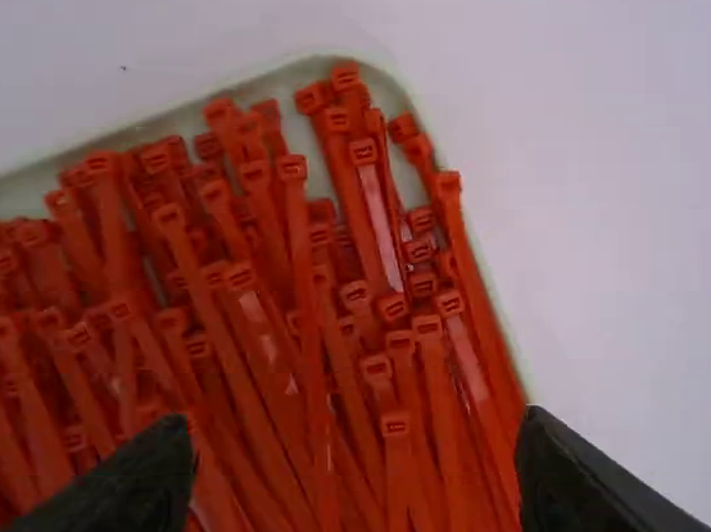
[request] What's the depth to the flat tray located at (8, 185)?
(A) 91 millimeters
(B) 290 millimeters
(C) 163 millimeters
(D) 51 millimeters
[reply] (C)
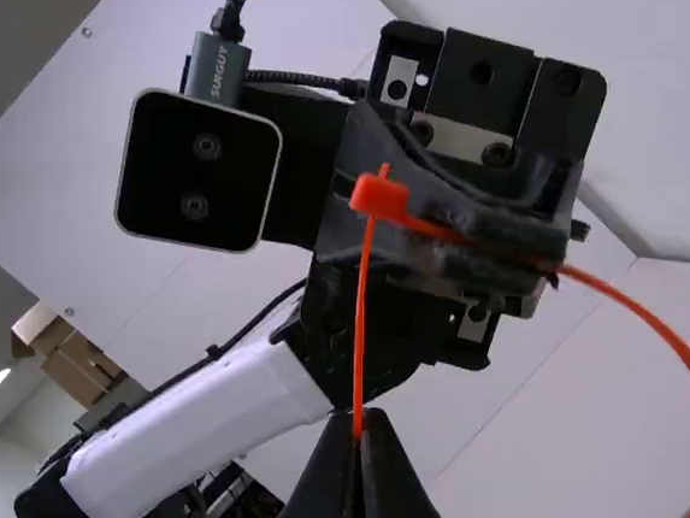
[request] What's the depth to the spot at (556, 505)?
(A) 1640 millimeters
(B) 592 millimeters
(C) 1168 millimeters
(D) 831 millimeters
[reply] (B)
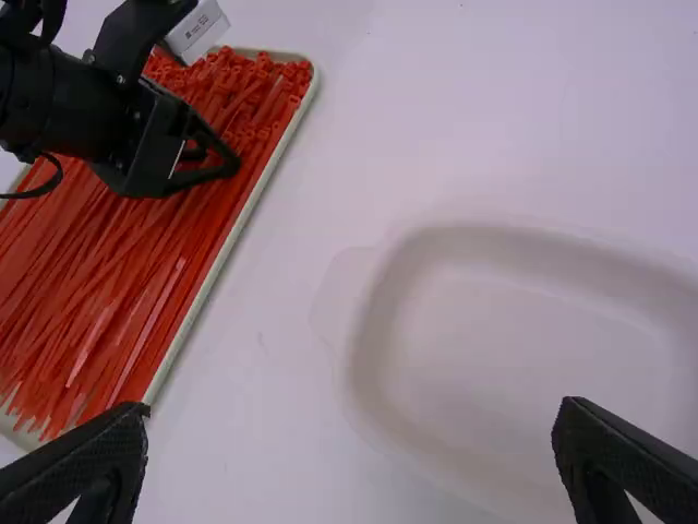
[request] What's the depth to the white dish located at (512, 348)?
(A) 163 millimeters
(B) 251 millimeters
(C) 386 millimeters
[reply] (B)
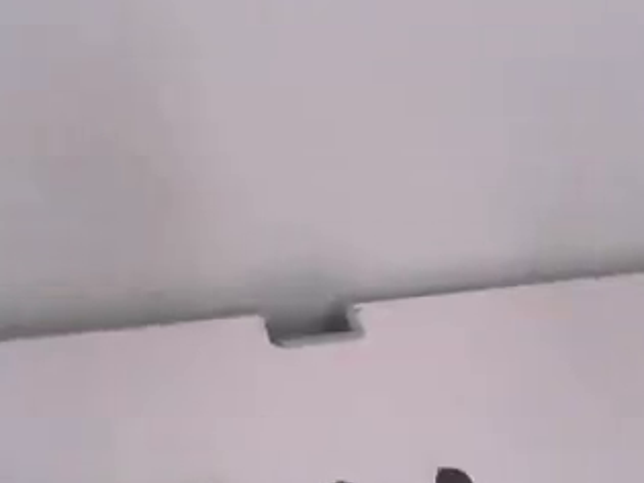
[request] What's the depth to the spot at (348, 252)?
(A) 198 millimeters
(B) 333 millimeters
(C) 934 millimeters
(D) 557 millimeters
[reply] (D)
